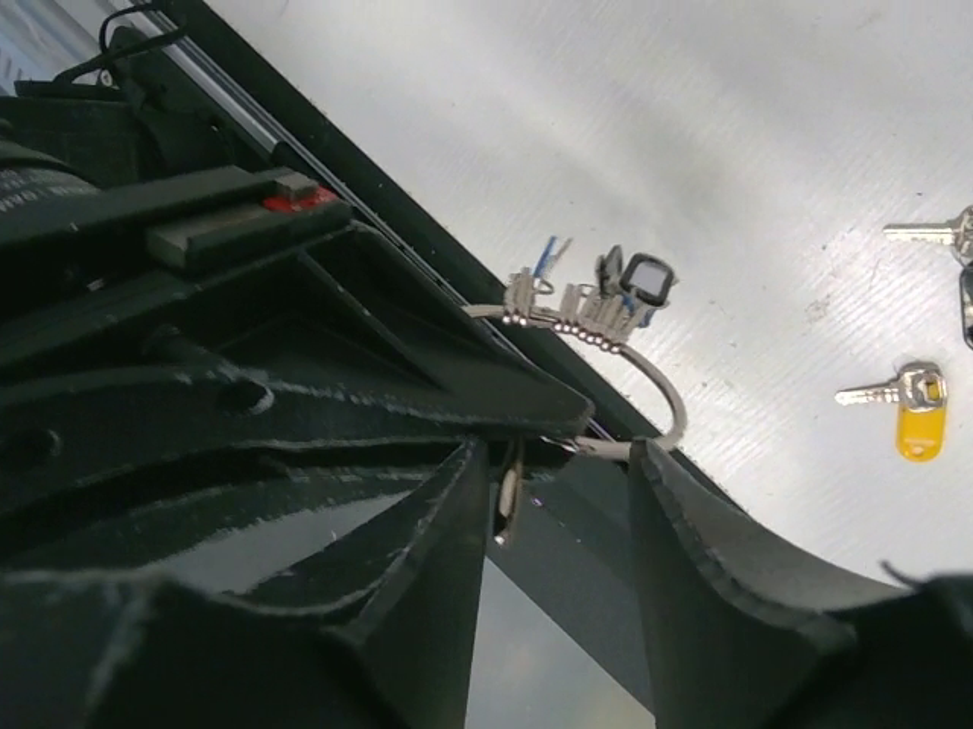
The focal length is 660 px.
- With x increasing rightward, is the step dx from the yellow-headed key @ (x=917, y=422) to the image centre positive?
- no
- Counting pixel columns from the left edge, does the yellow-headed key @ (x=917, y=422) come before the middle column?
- no
